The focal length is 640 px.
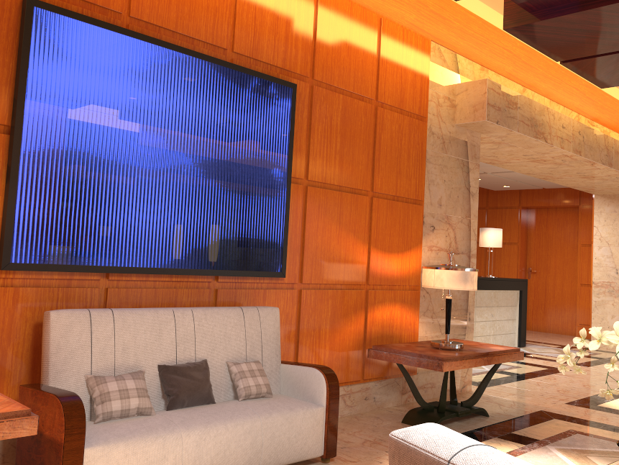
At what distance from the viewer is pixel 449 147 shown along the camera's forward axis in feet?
21.1

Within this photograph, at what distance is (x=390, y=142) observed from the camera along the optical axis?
5664 mm

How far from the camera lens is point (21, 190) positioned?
11.0 ft

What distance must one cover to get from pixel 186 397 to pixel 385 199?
2737 millimetres

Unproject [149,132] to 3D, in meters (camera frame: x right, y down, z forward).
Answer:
(-0.98, -0.61, 3.90)

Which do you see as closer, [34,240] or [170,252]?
[34,240]

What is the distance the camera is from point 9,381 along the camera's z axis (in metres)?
3.39

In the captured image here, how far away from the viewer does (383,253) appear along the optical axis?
18.4ft

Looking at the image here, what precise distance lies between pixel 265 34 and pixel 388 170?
1.71 metres

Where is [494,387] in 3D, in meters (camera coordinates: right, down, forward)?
(2.01, 1.68, 6.98)

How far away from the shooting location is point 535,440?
16.1ft

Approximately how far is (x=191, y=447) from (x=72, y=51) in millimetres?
2245

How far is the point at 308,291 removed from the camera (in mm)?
4952

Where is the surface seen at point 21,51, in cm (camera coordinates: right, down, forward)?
(-152, -96, 335)

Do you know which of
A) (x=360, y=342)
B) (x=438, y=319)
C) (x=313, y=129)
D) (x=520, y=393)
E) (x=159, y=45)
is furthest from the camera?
(x=520, y=393)

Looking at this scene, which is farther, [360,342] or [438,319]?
[438,319]

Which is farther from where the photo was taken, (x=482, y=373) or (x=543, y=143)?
(x=482, y=373)

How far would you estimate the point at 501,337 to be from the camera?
410 inches

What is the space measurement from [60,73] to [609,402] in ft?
19.6

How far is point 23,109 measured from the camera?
11.0 feet

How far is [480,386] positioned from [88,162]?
3.72 metres

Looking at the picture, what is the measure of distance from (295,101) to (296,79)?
0.20 m

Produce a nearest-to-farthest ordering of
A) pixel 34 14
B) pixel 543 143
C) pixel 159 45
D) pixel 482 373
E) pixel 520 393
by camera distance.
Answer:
pixel 34 14, pixel 159 45, pixel 520 393, pixel 543 143, pixel 482 373
